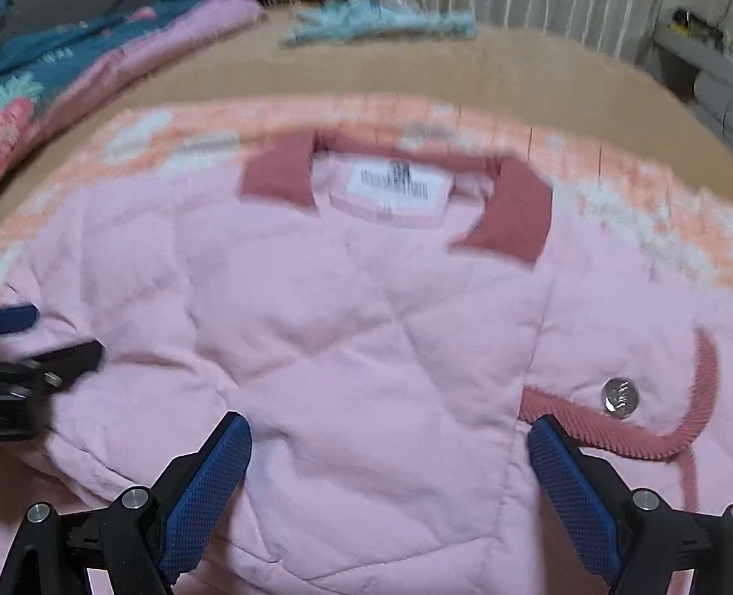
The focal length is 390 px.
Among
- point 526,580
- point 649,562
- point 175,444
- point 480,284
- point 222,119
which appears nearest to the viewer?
point 649,562

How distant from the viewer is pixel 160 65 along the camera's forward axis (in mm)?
710

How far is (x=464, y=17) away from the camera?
0.861 meters

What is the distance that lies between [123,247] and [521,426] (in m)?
0.210

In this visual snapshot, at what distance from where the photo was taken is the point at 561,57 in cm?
79.1

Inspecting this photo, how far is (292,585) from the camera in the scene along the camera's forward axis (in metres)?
0.093

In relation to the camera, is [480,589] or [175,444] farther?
[175,444]

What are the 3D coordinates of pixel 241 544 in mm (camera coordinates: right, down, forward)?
(-41, 78, 100)

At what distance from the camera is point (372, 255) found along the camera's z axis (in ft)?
0.531

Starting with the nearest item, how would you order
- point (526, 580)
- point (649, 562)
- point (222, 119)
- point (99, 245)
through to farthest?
point (649, 562), point (526, 580), point (99, 245), point (222, 119)

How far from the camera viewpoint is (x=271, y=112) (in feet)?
1.430

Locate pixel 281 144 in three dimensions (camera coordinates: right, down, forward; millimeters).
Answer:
(-74, -131, 305)

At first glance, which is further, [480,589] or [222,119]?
[222,119]

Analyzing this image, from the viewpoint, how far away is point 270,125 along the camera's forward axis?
0.403 m

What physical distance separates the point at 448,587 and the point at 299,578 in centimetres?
4.6

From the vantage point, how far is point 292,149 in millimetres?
295

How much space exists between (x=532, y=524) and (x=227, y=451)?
0.320 feet

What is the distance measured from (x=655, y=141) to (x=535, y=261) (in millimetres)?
490

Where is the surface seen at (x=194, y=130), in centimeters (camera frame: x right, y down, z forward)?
(-21.6, -20.8, 41.4)

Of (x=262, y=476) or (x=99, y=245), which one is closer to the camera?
(x=262, y=476)

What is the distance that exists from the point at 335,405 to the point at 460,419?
0.043 m

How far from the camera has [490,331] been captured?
0.140 m

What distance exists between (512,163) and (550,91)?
0.412 meters
